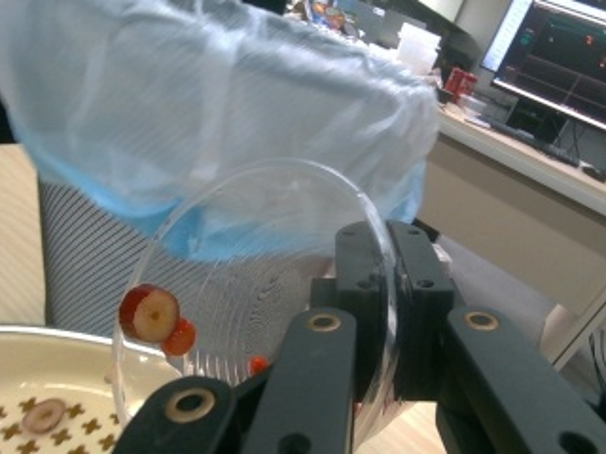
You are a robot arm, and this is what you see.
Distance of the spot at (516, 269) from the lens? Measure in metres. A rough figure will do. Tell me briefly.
Depth: 1.4 m.
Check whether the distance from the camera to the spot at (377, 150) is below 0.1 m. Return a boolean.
False
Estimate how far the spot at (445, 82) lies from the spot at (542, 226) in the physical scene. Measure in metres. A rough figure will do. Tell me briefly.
Best guess: 0.8 m.
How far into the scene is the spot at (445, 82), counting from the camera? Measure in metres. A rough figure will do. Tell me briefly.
The camera is 1.8 m from the spot at (445, 82).
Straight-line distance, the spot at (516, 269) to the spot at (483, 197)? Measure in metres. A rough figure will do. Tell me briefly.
Just about 0.3 m.
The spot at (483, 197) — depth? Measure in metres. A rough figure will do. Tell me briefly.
1.4 m, roughly.
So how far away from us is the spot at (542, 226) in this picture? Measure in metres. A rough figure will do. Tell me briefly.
That's 1.4 m.
